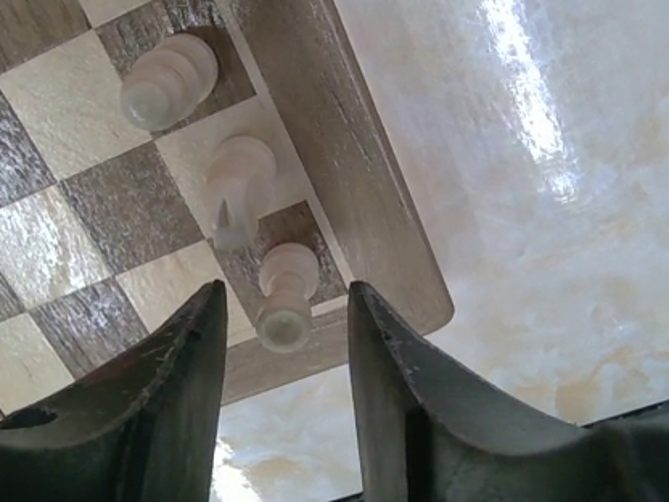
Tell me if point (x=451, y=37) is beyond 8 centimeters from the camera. Yes
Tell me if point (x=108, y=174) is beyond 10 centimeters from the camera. Yes
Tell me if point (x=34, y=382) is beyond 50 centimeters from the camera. No
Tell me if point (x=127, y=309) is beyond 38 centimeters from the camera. No
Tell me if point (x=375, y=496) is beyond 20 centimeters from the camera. No
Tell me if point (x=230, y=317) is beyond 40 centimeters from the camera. No
